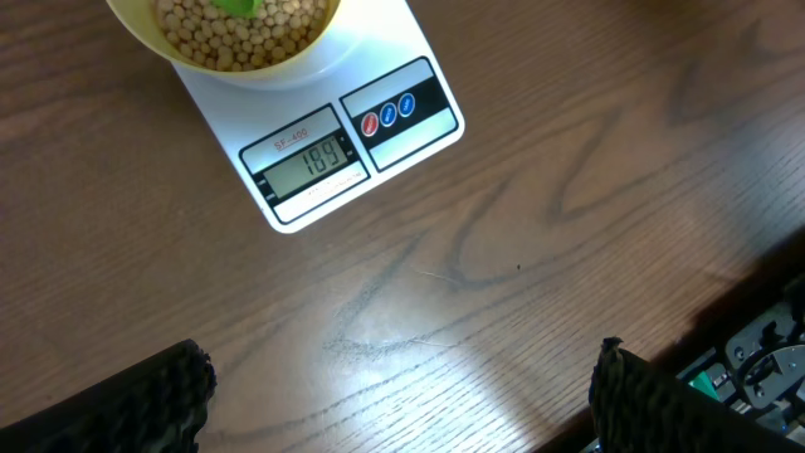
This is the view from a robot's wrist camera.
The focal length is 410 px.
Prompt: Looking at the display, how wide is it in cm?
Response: 2.0

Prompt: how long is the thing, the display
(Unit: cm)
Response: 5.2

